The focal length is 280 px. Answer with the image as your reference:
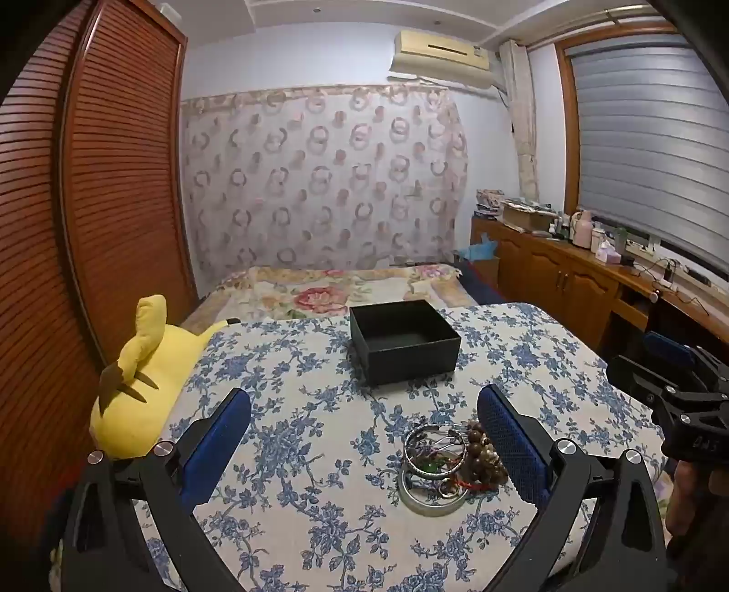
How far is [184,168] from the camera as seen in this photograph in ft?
5.554

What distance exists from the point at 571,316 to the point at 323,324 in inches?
57.56

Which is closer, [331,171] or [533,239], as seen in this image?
[533,239]

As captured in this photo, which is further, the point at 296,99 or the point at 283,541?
the point at 296,99

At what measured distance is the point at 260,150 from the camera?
1.779 metres

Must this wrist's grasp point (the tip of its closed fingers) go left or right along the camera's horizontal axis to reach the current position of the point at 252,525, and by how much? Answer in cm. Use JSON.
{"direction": "left", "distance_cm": 9.8}

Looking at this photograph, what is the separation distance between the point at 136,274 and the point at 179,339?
0.437m

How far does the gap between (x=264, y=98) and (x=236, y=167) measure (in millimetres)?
603

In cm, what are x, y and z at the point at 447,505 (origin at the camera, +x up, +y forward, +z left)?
(-17.7, 20.0, -7.5)

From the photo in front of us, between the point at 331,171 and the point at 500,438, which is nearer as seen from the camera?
the point at 500,438

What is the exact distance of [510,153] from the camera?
202.0cm

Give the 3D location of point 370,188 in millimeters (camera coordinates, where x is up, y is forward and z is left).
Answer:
(951, 2049, -52)

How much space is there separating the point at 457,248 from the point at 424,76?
5.179ft

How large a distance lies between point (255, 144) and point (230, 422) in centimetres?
224.7

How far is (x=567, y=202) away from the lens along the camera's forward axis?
60.96 inches

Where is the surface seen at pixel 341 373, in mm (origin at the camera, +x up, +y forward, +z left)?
(-88, 381, 31)

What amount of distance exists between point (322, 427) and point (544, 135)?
2.480m

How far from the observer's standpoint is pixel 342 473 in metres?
0.239

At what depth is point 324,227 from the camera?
2.127 m

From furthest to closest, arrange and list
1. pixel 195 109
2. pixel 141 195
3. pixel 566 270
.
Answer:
pixel 195 109, pixel 566 270, pixel 141 195

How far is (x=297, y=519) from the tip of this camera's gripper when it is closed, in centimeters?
17.1

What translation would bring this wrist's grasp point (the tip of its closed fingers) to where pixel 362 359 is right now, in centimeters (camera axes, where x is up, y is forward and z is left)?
(-3.0, 23.6, 0.1)

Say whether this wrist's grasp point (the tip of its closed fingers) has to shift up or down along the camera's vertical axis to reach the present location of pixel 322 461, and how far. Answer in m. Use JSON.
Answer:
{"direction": "down", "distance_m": 0.118}

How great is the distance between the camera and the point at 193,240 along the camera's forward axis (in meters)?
1.966

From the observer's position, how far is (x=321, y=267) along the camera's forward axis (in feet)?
7.447

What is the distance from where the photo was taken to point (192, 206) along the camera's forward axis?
6.071 feet

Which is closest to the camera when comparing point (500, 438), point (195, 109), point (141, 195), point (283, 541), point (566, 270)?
point (500, 438)
